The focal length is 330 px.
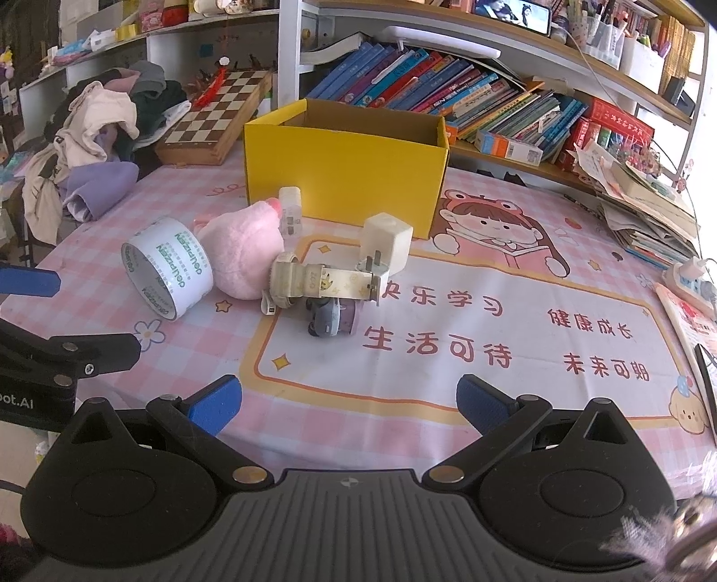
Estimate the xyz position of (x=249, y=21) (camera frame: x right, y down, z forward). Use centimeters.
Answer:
(-28.2, -80.1, 69.1)

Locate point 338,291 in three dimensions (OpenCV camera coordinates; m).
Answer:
(-0.006, -0.005, 0.248)

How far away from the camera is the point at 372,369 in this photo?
25.8 cm

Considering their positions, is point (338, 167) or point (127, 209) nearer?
point (338, 167)

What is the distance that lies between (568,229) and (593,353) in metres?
0.299

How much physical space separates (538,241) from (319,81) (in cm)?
58.9

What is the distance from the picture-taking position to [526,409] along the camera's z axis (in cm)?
7.9

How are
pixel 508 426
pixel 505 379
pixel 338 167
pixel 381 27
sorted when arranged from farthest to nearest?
pixel 381 27
pixel 338 167
pixel 505 379
pixel 508 426

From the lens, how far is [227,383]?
0.383 ft

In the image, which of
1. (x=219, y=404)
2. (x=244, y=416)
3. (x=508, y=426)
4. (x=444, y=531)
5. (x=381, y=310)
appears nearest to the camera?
(x=444, y=531)

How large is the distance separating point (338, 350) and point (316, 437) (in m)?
0.078

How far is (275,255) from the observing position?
276mm

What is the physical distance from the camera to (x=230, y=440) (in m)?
0.206

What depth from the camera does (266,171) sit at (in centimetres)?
38.6

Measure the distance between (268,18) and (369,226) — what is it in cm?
82.3

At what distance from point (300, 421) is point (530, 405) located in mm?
172

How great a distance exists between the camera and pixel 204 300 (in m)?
0.298

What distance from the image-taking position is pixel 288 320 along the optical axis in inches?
11.36

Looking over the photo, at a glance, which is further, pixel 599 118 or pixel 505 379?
pixel 599 118

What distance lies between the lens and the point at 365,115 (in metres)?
0.487

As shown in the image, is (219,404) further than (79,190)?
No

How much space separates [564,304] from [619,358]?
0.317ft

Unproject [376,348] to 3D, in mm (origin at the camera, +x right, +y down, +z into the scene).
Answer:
(24, 42, 273)
